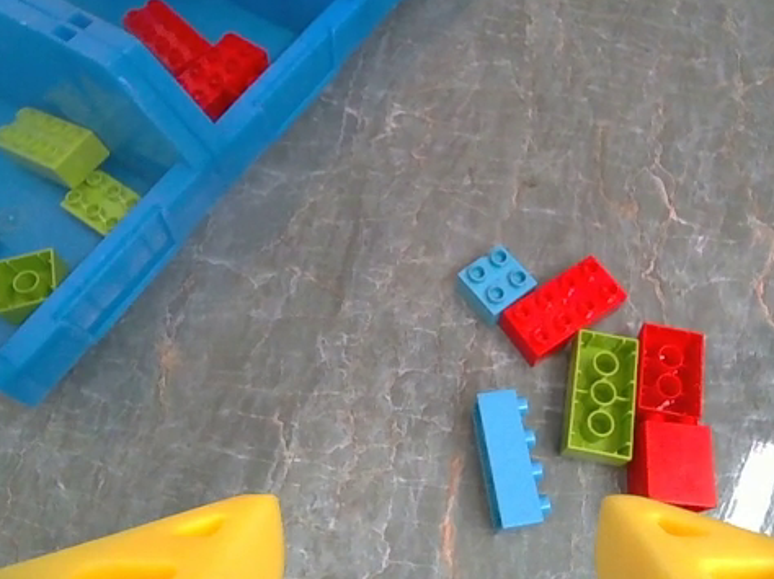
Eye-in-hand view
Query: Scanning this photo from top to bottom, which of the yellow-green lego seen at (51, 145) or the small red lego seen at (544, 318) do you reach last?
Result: The small red lego
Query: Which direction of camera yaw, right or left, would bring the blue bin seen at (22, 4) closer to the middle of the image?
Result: Left
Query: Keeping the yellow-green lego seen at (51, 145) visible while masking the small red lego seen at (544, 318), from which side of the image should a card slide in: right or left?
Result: Right
